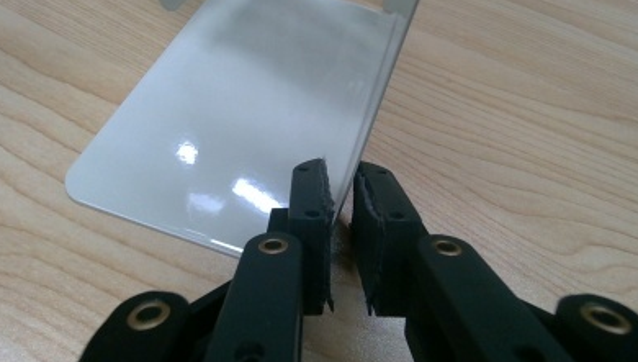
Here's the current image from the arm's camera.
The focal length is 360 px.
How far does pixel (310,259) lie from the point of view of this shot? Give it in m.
Roughly 0.076 meters.
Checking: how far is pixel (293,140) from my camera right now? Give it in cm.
12.8 centimeters from the camera.
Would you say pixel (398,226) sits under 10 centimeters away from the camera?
Yes
